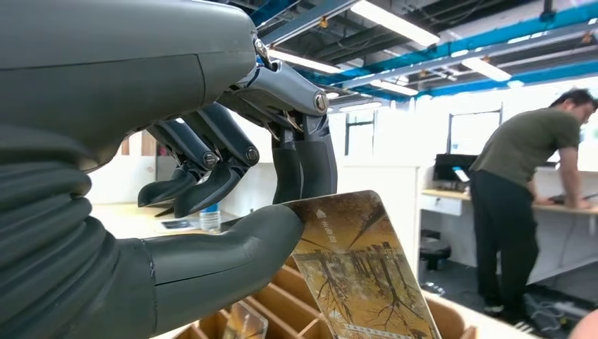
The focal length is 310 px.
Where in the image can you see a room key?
(359, 268)

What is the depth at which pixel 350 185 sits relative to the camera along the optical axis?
472 mm
